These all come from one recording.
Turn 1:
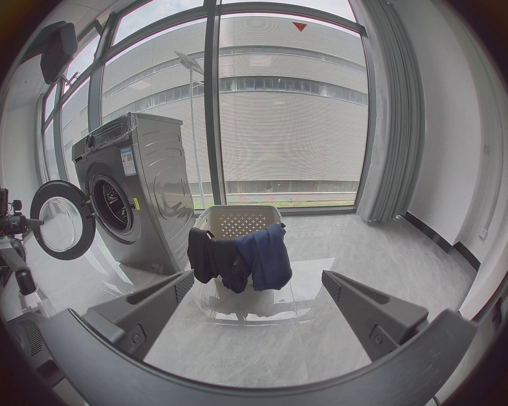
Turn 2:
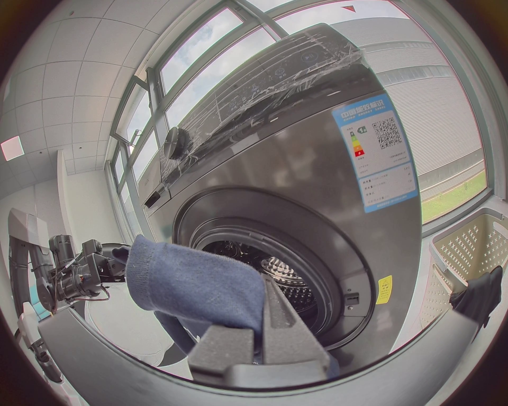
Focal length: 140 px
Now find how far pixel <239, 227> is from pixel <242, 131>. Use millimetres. I get 135 millimeters.
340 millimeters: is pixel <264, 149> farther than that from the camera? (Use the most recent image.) no
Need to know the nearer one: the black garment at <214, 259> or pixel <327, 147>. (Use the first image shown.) The black garment at <214, 259>.
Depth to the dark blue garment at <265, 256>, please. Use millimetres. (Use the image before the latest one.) The dark blue garment at <265, 256> sits about 485 millimeters away.
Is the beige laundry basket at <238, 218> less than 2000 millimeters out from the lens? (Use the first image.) yes
